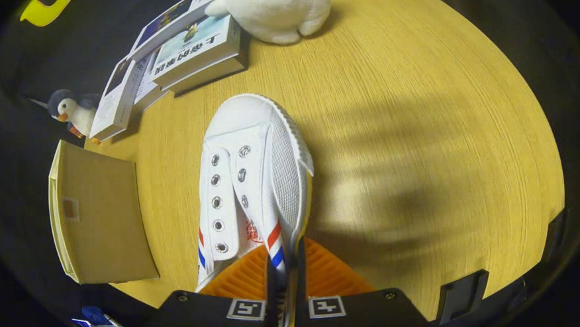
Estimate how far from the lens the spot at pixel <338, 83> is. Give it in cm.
Roughly 25 cm.
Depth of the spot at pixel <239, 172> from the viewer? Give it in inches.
Somewhere near 5 in.
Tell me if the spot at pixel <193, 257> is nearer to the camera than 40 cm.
Yes.
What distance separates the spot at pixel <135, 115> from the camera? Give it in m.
Maybe 0.41 m.
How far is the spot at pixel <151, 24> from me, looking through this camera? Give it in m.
It's about 0.35 m away.
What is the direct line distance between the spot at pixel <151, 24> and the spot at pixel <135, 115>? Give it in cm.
It's about 28 cm.
